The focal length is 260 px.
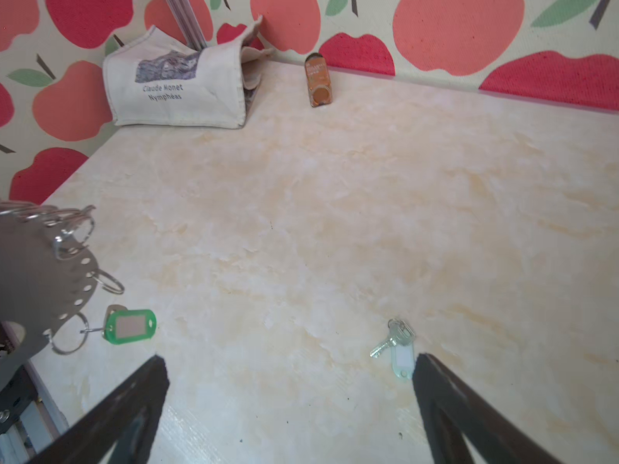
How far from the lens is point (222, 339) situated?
33.7 cm

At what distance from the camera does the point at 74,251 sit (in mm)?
152

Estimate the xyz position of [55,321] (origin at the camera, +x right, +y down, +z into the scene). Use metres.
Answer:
(-0.153, 0.050, 0.146)

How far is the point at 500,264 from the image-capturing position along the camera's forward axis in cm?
32.7

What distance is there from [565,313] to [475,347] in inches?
3.83

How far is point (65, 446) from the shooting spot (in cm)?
5.9

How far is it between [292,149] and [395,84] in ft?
0.756

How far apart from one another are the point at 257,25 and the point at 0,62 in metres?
0.509

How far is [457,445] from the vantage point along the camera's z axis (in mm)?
73

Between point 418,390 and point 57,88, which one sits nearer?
point 418,390

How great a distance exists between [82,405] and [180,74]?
1.799ft

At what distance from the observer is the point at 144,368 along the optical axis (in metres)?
0.086

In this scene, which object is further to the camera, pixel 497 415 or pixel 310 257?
pixel 310 257

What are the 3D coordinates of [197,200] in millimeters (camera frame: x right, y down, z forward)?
(-203, -55, 454)

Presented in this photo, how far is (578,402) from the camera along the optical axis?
26.4cm

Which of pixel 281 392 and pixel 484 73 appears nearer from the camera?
pixel 281 392

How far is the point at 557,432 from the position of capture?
0.257 m

